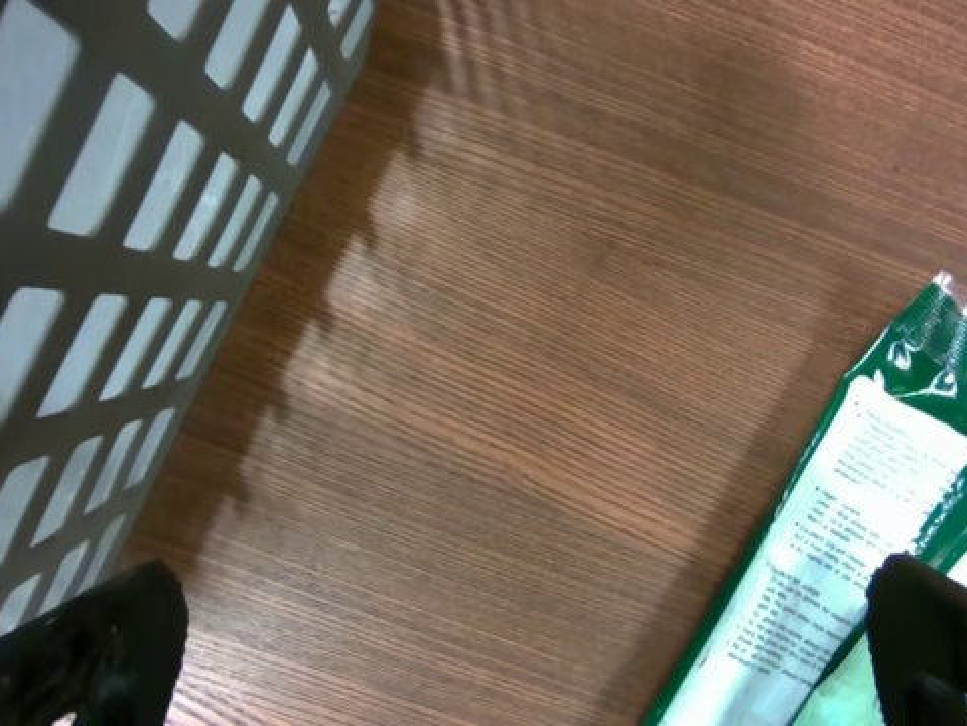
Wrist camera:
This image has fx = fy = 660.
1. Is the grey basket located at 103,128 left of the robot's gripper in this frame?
yes
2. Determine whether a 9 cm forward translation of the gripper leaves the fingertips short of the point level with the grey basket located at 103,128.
no
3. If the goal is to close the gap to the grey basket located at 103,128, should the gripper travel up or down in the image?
up
